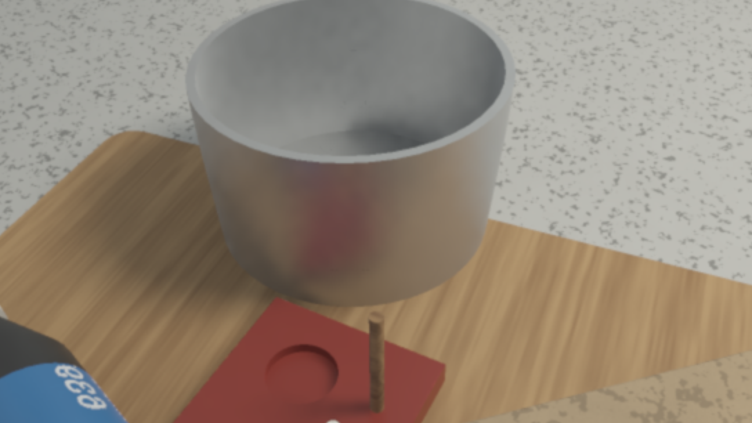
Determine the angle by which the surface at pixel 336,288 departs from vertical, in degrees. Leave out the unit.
4
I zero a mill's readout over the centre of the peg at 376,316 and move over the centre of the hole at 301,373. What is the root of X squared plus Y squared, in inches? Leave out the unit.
1.1
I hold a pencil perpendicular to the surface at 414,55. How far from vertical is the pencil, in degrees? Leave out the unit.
87
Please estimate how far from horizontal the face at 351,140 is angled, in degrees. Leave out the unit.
0
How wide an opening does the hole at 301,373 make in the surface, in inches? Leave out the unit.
0.9
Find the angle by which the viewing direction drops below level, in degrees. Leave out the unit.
41
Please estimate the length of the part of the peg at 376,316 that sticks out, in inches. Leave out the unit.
1.6
